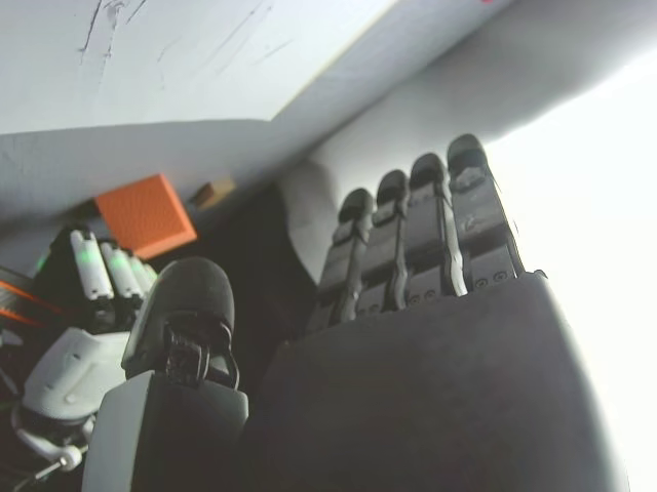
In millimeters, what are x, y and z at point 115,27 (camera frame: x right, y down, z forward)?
(-94, -94, 132)

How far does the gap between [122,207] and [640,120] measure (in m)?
0.454

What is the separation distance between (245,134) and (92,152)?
12.4 centimetres

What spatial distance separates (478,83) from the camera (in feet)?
1.093

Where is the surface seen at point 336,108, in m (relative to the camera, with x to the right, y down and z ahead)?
(-0.016, -0.161, 0.353)

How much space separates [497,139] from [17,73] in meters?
0.356

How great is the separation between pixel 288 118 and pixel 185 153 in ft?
0.320

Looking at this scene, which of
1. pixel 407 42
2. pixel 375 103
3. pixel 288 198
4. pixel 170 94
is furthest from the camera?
pixel 288 198

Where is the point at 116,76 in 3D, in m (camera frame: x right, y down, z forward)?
(-0.112, -0.089, 0.159)

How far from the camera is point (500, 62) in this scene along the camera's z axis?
31.5 cm

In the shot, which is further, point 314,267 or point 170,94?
point 314,267

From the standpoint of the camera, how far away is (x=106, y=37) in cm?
13.5

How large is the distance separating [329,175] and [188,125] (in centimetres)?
24.3

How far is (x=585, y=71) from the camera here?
278mm

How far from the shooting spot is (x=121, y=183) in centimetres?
29.3

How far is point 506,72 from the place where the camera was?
1.035 feet

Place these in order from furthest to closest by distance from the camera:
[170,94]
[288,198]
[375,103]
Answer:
1. [288,198]
2. [375,103]
3. [170,94]

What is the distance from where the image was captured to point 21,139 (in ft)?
0.562

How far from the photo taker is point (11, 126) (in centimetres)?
15.6

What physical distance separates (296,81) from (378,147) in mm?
185

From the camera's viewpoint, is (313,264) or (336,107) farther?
(313,264)

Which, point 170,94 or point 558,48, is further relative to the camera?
point 558,48

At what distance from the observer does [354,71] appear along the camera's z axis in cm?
28.2
